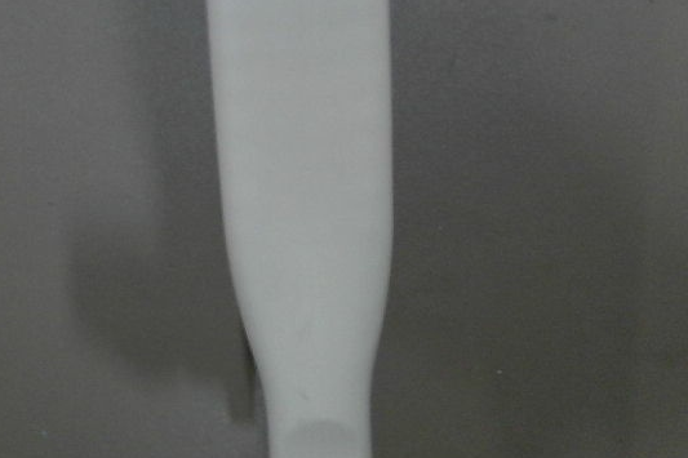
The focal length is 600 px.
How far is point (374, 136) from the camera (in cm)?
12.7
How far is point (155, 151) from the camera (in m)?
0.192
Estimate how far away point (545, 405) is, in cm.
18.9
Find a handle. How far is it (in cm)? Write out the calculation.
Pixel: (301, 132)
Endpoints: (220, 185), (392, 179)
Apparent size = sqrt((392 - 220)^2 + (185 - 179)^2) = 172 px
True size ≈ 3.8 cm
Distance = focal length * true size / apparent size = 600 * 3.8 / 172 = 13.3 cm
